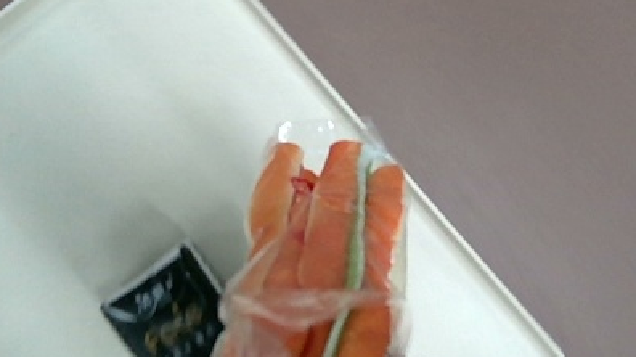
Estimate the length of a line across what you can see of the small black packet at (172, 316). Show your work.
Actual size: about 5.3 cm
Edge pixels: (130, 348), (215, 285)
Size in the image = sqrt((215 - 130)^2 + (348 - 285)^2) = 106 px
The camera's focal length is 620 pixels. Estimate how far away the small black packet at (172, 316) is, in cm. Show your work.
Depth = focal length * actual size / size in the image = 620 * 5.3 / 106 = 31.0 cm
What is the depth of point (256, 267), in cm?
12.7
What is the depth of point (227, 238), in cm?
34.9
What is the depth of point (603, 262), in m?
0.36
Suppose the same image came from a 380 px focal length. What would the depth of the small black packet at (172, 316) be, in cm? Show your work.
Depth = focal length * actual size / size in the image = 380 * 5.3 / 106 = 19.0 cm
